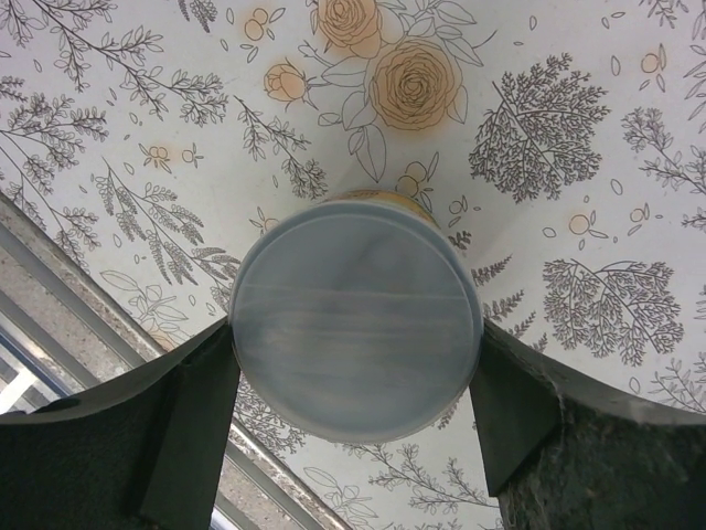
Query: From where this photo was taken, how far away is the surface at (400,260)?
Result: ~4.7 inches
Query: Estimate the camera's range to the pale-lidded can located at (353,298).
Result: ~4.8 inches
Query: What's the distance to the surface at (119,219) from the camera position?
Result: ~8.4 inches
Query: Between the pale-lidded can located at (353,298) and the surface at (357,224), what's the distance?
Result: ~0.8 inches
